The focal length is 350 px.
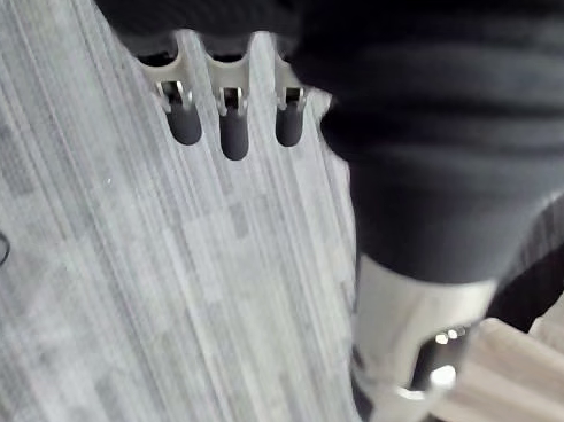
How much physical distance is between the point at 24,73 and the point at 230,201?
1.206 feet

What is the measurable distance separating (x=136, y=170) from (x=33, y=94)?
17.1cm

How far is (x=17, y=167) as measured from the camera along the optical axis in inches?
18.71

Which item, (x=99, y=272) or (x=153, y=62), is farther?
(x=99, y=272)

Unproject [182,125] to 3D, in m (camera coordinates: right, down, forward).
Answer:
(-0.050, -0.043, 0.171)

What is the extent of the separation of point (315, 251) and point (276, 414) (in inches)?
14.63

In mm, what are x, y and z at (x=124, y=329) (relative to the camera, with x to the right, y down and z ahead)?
(-262, 197, 578)

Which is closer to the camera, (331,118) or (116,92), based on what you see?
(331,118)

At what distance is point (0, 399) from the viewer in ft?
1.62

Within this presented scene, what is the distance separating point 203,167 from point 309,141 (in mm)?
250

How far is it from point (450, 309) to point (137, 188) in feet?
1.86

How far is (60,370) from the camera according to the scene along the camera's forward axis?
0.53 meters

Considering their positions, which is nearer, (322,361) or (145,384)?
(145,384)

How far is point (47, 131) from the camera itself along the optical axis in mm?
488

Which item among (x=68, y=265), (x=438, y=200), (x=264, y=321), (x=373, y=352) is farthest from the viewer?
(x=264, y=321)

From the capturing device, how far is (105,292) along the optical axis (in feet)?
1.82

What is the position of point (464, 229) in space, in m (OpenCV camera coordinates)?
(0.032, 0.003, 0.064)

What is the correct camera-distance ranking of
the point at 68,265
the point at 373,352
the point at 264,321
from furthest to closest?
the point at 264,321 → the point at 68,265 → the point at 373,352

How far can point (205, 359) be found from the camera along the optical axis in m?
0.67

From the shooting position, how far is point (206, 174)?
63.1cm

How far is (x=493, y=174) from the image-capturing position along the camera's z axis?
0.06m

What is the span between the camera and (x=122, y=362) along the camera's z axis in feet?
1.90

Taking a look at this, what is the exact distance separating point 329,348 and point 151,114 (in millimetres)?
660
